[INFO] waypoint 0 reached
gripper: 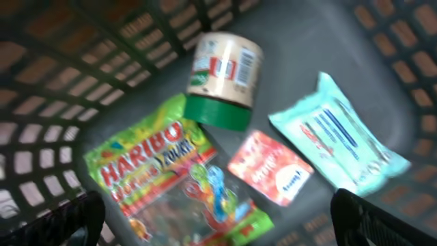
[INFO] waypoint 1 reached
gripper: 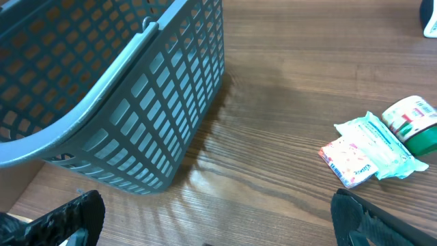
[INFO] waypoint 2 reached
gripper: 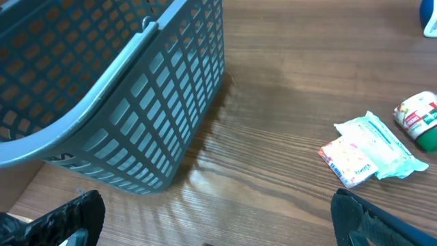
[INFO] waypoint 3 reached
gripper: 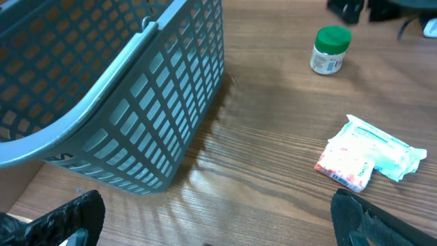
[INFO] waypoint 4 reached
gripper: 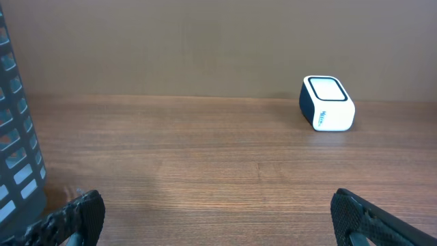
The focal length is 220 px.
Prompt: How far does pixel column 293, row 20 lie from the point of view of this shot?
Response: about 53.3 centimeters

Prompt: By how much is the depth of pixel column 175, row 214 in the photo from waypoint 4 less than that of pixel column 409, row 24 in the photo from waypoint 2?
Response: 26.3 centimeters

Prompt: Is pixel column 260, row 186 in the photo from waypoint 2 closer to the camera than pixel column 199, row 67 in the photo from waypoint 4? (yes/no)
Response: yes

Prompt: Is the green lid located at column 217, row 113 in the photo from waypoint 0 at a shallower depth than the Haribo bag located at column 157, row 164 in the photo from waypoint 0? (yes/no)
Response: yes

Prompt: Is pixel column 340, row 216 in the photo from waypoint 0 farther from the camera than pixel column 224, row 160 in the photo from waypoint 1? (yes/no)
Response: no

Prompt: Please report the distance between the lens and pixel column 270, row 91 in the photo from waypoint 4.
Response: about 62.7 centimeters

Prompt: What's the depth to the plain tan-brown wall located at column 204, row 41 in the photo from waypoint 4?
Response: about 55.5 centimeters

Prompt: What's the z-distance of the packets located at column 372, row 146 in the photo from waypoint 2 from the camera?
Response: about 36.2 centimeters

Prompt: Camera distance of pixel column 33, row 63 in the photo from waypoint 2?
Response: about 36.9 centimeters

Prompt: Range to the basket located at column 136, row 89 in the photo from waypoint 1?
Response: about 23.2 centimeters

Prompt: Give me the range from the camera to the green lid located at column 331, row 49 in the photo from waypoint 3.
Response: about 44.9 centimeters

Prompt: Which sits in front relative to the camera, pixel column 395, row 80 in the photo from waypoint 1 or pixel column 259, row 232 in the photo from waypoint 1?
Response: pixel column 259, row 232 in the photo from waypoint 1

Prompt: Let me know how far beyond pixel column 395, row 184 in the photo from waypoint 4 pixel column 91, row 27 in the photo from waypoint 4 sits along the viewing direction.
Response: about 18.3 centimeters

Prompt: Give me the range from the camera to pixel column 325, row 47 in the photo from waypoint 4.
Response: about 56.8 centimeters

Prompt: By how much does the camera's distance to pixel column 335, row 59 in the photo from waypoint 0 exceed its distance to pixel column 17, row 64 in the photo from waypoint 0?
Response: about 11.6 centimeters

